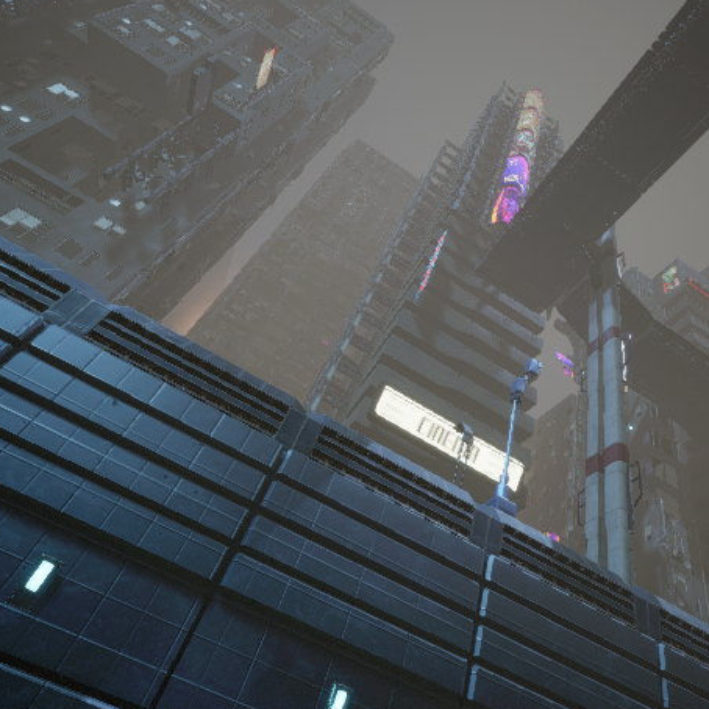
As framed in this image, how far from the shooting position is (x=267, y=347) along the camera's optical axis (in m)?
64.8

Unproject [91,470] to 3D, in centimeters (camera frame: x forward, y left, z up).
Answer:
(1014, 519, -237)

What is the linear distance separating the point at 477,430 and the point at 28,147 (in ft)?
112

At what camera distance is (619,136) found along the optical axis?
3156cm

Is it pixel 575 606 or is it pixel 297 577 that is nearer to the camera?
pixel 297 577

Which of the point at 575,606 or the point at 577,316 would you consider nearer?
the point at 575,606

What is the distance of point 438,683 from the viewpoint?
1006cm

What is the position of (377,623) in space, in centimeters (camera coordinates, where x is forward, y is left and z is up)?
(1036, -51, -592)

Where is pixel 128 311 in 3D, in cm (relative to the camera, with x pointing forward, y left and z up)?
(1374, 584, 103)

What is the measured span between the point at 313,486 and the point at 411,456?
700 inches

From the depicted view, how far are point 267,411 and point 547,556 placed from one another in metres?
9.14

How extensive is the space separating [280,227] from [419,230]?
3467 cm

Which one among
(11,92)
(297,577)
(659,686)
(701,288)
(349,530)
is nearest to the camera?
(297,577)

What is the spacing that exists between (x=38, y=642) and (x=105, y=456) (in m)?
3.45

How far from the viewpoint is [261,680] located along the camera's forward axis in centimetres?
912

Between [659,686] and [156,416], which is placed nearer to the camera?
[156,416]

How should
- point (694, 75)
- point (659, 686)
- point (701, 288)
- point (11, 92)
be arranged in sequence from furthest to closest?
point (701, 288) > point (11, 92) > point (694, 75) > point (659, 686)

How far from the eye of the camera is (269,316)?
2670 inches

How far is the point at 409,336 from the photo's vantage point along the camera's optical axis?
34.8m

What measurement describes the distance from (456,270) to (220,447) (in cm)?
3328

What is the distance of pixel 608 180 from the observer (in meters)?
33.3

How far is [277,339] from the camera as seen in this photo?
65.8 meters

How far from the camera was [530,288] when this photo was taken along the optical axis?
39.4 m
